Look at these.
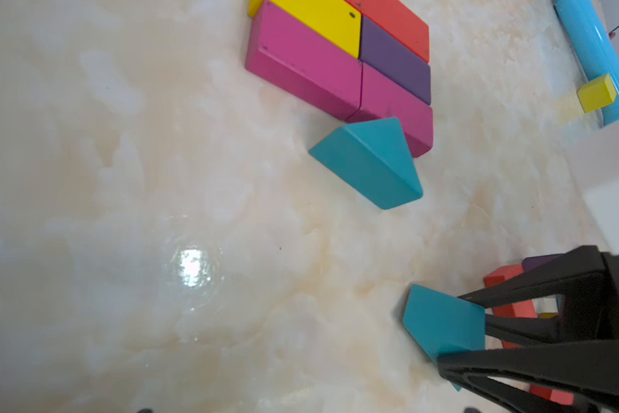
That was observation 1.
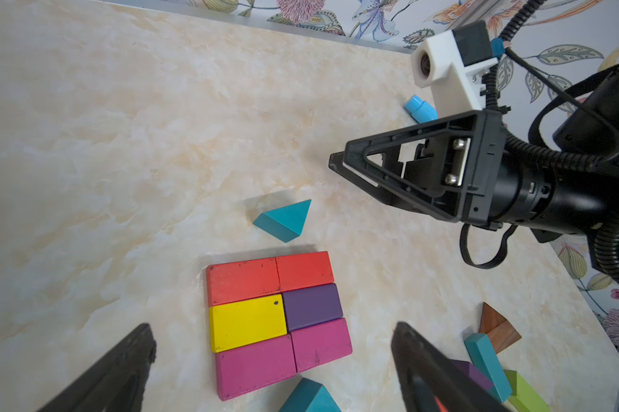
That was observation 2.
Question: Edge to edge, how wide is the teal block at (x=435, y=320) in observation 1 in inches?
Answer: 1.7 inches

